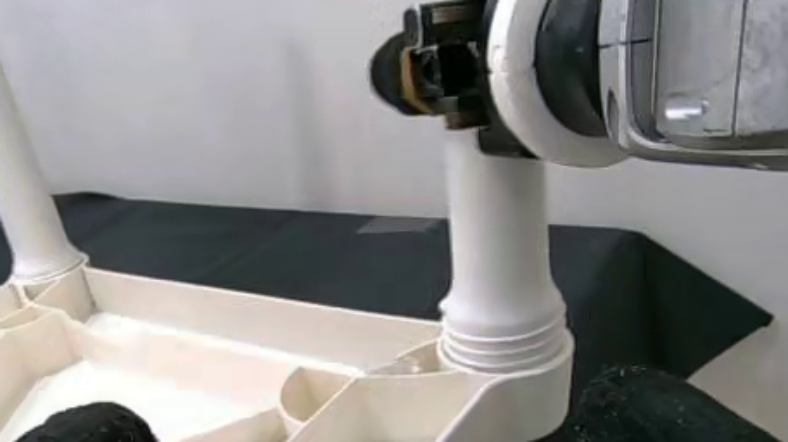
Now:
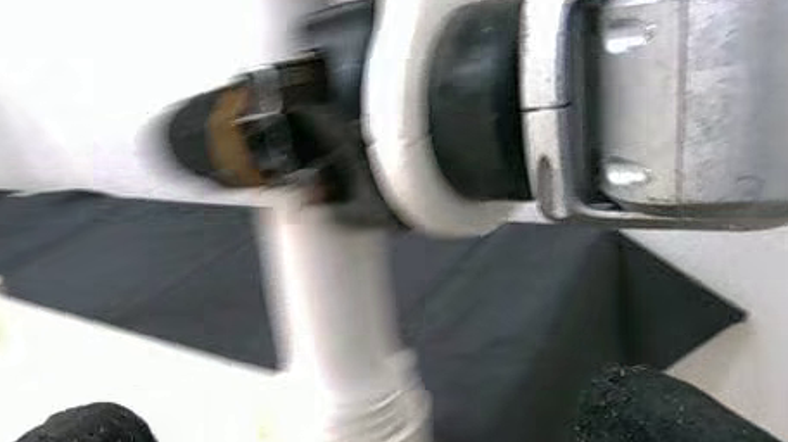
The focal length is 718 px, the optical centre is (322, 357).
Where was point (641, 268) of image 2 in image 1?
[666, 270]
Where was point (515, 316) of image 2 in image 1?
hidden
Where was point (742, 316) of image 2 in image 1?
[768, 319]
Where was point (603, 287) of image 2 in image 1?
[632, 289]
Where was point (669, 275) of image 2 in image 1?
[695, 278]
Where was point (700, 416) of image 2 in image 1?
on the gripper
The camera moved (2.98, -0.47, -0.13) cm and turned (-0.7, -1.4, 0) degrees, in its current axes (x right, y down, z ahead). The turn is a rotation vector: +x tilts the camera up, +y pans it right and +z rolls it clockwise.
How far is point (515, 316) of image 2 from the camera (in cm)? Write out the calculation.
Match in image 1: hidden, so can't triangulate
Estimated depth: about 39.5 cm
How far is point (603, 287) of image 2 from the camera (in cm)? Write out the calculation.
Match in image 1: (632, 289)
Lens distortion: small
Without the rotation = (632, 289) rotated by (0.7, 1.4, 0) degrees = (653, 279)
Parallax in x = 653 - 603 = 50 px
Pixels from centre = 653 - 322 = 331 px
Depth = (focal length * move right - pixels from centre * move ahead) / parallax = (718 * 2.98 - 331 * (-0.13)) / 50 = (2139.64 - (-43.03)) / 50 = 2182.67 / 50 = 43.7 cm
